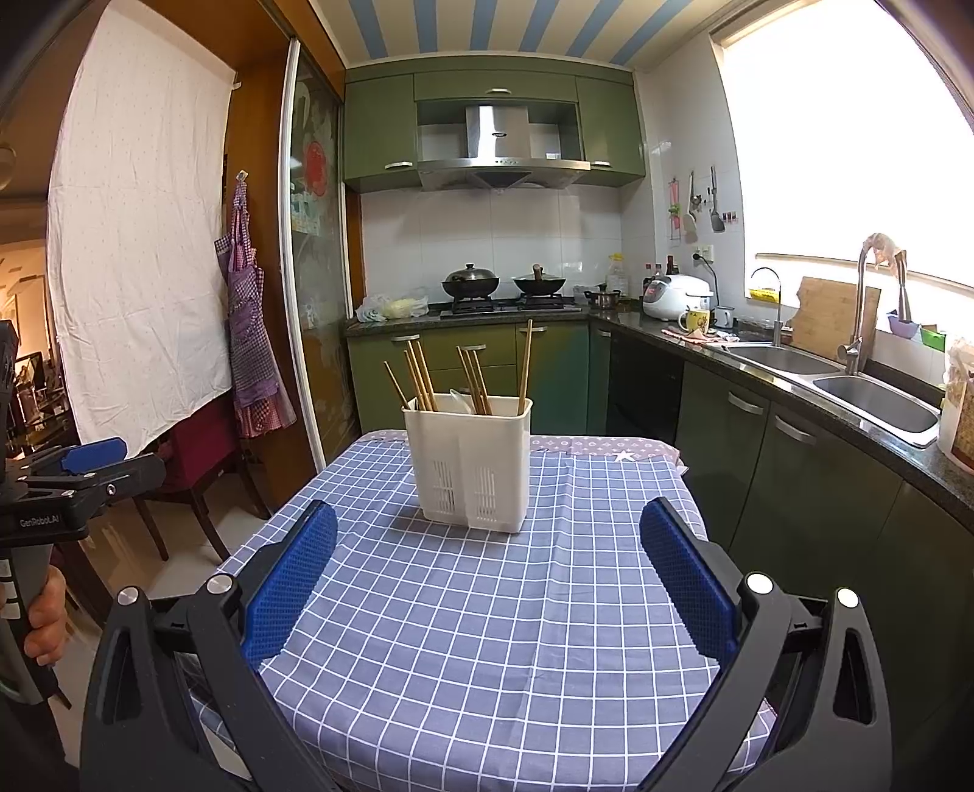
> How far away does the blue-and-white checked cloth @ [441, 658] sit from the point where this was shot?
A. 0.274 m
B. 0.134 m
A
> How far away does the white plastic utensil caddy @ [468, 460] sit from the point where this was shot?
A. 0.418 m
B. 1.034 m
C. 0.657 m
A
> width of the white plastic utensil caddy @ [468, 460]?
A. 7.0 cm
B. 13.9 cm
B
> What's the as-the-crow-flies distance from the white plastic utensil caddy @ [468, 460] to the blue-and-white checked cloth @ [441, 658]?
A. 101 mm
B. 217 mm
B
